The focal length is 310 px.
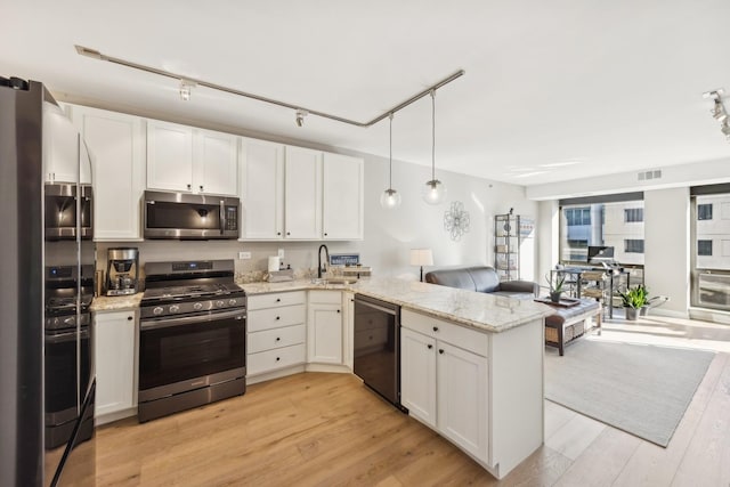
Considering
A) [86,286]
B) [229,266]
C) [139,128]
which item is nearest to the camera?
[86,286]

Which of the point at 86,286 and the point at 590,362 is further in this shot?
the point at 590,362

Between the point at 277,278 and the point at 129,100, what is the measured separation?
212cm

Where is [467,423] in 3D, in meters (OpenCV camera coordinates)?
(0.64, 1.13, 1.93)

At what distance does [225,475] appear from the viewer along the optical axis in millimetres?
1908

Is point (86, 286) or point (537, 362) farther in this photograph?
point (537, 362)

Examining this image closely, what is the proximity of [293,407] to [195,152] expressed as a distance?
251 cm

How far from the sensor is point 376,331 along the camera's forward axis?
269 centimetres

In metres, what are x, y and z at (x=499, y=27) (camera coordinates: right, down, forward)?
(0.78, -1.25, 1.79)

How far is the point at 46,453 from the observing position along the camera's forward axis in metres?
0.71

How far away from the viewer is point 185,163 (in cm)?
289

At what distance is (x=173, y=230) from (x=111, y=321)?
857 millimetres

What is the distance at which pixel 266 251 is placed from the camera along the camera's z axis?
3.62 m

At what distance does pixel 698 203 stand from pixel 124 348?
832 centimetres

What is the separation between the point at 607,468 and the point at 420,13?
2.95 metres

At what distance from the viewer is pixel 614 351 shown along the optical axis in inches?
151

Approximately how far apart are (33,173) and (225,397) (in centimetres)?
264

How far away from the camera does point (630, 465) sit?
6.45ft

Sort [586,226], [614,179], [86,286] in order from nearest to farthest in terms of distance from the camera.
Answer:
[86,286]
[614,179]
[586,226]

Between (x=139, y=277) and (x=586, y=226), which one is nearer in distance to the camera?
(x=139, y=277)

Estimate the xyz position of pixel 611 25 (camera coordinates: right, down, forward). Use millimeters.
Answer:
(1422, -1255, 1775)

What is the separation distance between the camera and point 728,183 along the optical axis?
4.98 m

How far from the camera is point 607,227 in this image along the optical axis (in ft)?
21.3
